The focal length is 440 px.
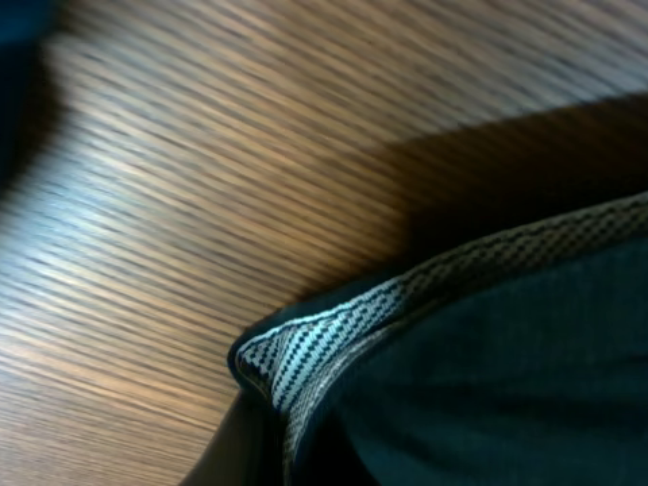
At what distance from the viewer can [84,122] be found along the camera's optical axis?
0.06 m

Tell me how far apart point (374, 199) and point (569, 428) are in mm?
79

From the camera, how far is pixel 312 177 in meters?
0.07

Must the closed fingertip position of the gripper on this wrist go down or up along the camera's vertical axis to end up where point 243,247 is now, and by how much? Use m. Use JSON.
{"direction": "up", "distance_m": 0.033}

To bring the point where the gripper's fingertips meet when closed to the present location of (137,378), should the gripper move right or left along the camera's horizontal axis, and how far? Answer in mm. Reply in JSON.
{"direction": "left", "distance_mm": 33}

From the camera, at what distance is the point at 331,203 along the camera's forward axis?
0.244ft

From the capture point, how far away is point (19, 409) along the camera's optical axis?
0.326 feet

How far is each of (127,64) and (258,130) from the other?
21mm

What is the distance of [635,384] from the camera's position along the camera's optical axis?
102mm

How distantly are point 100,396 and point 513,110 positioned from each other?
102mm

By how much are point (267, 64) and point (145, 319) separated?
5.5cm

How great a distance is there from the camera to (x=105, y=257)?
7.7 cm

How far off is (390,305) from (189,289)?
0.04 m

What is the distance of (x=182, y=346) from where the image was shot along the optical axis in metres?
0.09

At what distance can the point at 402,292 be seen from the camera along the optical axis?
0.273ft

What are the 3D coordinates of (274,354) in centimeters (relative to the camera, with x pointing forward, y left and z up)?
(8.7, 1.0, -2.2)

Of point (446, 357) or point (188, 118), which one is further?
point (446, 357)

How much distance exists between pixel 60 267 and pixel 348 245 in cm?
5.4

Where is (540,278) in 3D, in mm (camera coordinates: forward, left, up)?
(86, -41, -7)

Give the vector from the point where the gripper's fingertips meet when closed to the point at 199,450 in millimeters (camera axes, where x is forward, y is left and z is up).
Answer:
(16, 23, -20)

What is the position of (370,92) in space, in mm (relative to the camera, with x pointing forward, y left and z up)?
(65, -7, 22)

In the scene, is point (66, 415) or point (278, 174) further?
point (66, 415)

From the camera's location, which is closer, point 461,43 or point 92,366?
point 461,43

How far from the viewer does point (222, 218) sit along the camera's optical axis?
75 millimetres

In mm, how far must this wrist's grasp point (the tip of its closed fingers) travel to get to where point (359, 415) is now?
19
